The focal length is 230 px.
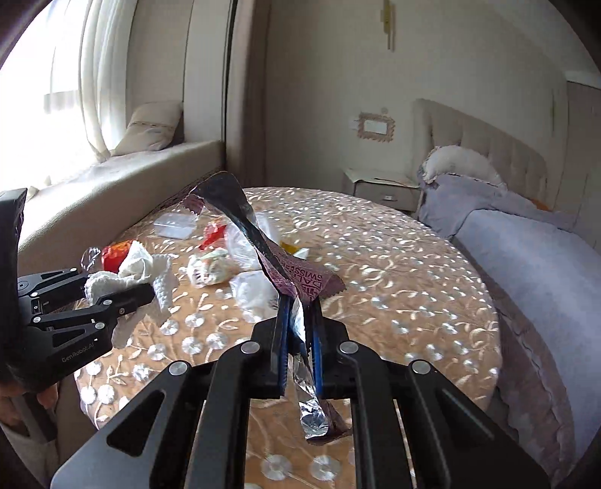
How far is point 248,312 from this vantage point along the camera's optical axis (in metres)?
0.273

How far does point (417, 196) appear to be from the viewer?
133.5cm

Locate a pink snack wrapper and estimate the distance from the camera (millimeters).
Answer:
[300, 282], 111 millimeters

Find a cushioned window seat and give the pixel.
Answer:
(111, 187)

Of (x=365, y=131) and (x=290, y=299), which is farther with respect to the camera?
(x=365, y=131)

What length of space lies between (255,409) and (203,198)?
183 mm

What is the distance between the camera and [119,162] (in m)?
0.706

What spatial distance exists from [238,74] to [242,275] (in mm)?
1091

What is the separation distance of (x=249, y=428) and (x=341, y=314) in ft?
0.581

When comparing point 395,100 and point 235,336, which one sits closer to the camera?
point 235,336

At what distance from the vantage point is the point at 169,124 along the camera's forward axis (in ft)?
3.313

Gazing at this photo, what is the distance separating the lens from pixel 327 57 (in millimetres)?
1208

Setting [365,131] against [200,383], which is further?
[365,131]

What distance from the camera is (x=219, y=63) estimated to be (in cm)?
90.7

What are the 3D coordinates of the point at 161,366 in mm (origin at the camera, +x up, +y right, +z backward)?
(-128, -146, -189)

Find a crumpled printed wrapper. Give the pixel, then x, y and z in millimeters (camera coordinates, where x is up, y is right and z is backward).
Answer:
(209,269), at (-33, -120, -291)

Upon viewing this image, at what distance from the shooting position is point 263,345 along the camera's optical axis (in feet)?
0.266

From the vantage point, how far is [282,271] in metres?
0.107

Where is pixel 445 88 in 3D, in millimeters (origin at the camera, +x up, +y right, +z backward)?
(1208, 1126, -1235)

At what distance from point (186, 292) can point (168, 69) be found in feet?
4.628

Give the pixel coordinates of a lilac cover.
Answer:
(527, 263)
